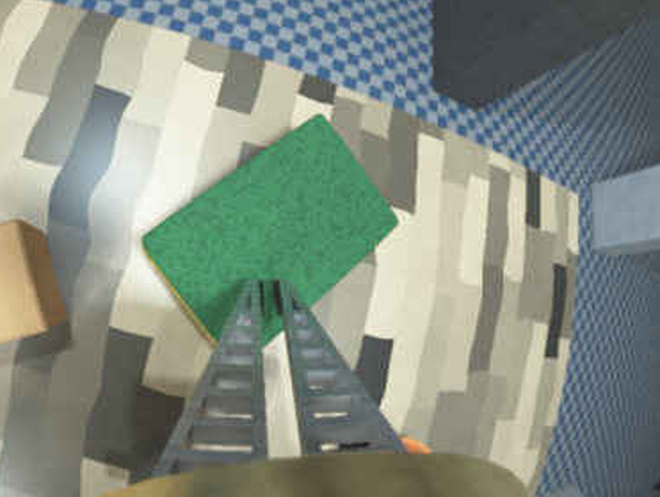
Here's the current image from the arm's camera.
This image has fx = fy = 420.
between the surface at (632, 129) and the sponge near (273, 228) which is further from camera The surface at (632, 129)
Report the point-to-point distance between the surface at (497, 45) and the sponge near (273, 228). 1.031m
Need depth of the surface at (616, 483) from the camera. 1.652m
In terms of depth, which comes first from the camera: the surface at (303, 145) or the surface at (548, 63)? The surface at (303, 145)
